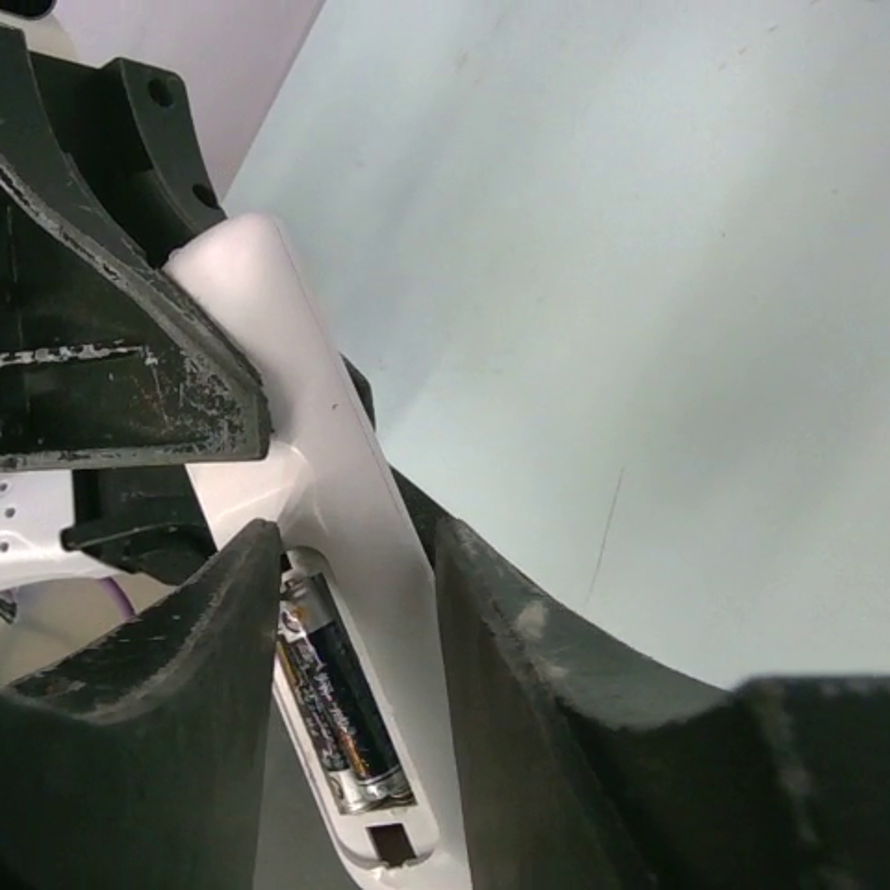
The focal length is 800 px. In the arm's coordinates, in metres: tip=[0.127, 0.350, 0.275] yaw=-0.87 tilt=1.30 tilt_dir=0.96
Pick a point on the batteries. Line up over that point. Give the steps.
Batteries: at (338, 714)
Going straight down, the gripper lands at: (373, 543)
Error right in the picture ≈ -0.012 m
Error up in the picture ≈ -0.031 m
Picture right, in the arm's axes = (cos(yaw), sin(yaw)) = (cos(-0.87), sin(-0.87)) = (0.645, -0.764)
Picture up, in the arm's axes = (-sin(yaw), cos(yaw)) = (0.764, 0.645)
Move = error right * picture right + error up * picture up = -0.012 * (0.645, -0.764) + (-0.031) * (0.764, 0.645) = (-0.031, -0.011) m
Target = tip + move = (0.127, 0.350) + (-0.031, -0.011) = (0.096, 0.339) m
Distance to move = sqrt((-0.031)^2 + (-0.011)^2) = 0.033 m
Already lined up (within 0.02 m)? 0.033 >= 0.02, so no
